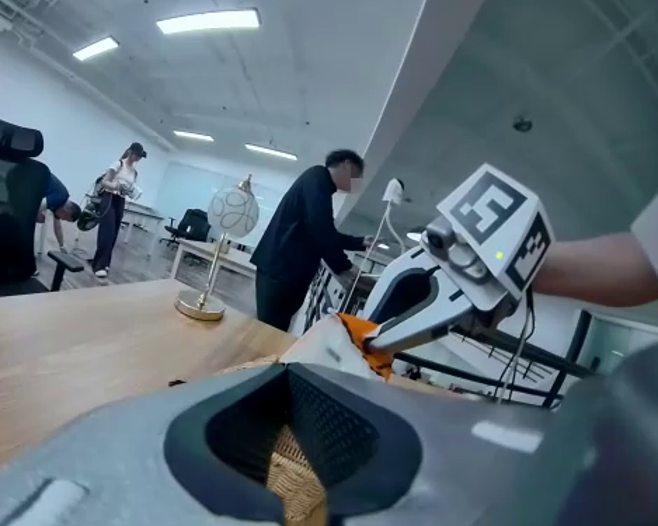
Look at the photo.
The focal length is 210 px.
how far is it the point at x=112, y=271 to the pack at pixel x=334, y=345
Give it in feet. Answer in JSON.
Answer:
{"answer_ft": 10.6}
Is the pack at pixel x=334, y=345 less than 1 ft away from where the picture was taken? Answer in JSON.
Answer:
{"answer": true}
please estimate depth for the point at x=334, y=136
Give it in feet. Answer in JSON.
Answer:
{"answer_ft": 14.0}
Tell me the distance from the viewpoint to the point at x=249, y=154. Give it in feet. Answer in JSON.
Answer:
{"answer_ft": 16.3}
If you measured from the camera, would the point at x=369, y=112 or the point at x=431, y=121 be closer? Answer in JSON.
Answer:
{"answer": "point at x=431, y=121"}
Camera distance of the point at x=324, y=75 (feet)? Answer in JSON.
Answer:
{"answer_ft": 8.7}
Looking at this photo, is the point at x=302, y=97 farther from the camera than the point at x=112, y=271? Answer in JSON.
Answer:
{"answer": true}
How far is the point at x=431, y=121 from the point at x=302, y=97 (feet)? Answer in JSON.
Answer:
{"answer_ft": 7.3}
